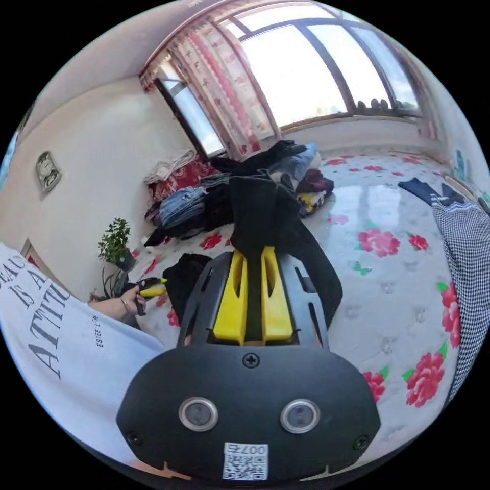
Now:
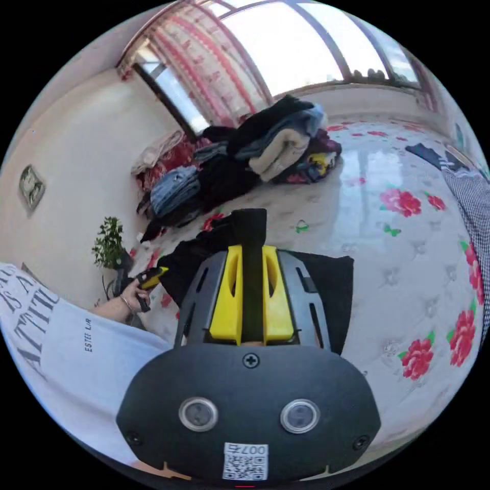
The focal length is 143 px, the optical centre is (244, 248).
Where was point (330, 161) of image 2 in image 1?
[318, 200]
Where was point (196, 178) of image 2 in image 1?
[202, 201]
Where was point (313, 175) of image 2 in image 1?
[302, 212]
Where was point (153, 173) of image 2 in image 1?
[164, 185]
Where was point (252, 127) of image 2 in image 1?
[252, 165]
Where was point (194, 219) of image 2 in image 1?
[196, 235]
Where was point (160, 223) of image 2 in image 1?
[165, 233]
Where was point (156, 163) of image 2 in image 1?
[168, 177]
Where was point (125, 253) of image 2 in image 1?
[128, 253]
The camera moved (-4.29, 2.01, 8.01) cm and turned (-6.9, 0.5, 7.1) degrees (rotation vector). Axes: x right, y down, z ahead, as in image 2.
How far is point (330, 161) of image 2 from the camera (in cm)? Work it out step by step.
Match in image 1: (318, 200)
Lens distortion: too large to triangulate
Depth by eye ≈ 39.4 cm
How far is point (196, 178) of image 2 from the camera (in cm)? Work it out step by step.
Match in image 1: (202, 201)
Lens distortion: too large to triangulate
Depth by eye ≈ 66.1 cm
